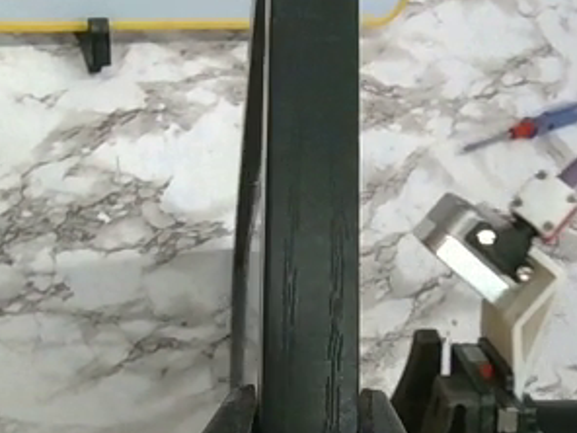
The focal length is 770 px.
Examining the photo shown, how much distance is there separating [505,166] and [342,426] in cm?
62.4

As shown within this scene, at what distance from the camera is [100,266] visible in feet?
1.72

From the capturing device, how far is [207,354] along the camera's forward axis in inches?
21.21

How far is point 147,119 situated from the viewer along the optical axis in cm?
56.6

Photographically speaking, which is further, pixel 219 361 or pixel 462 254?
pixel 219 361

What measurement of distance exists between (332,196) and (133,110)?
1.493 ft

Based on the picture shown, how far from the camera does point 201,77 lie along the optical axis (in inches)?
23.37

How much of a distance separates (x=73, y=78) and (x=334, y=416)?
1.563 feet

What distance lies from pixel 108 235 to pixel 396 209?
23.9 centimetres

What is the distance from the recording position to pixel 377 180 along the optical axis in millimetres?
639

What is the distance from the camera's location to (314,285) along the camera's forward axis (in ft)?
0.41

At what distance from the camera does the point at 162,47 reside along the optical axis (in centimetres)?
58.7

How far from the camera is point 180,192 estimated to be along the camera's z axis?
22.15 inches

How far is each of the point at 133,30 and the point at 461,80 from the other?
0.30m

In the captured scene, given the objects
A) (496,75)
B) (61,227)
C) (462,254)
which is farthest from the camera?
(496,75)

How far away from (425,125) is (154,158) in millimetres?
246

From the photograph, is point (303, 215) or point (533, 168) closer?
point (303, 215)

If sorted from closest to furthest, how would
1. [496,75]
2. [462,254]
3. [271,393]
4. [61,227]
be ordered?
1. [271,393]
2. [462,254]
3. [61,227]
4. [496,75]

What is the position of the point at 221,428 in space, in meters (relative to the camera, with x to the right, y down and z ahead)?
(-0.010, 0.032, 0.116)

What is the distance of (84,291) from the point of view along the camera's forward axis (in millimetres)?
516

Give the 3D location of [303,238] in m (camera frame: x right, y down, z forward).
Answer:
(0.003, 0.004, 0.127)

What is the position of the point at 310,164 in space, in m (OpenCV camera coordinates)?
(0.004, -0.008, 0.131)

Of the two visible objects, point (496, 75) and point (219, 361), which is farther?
point (496, 75)
